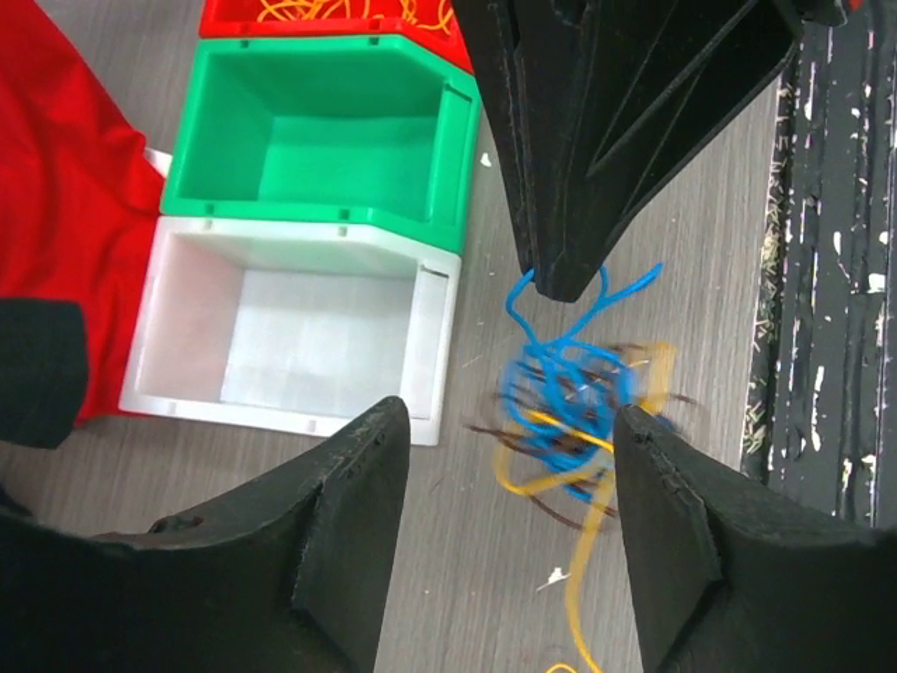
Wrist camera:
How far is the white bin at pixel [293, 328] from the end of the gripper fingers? 32.0 centimetres
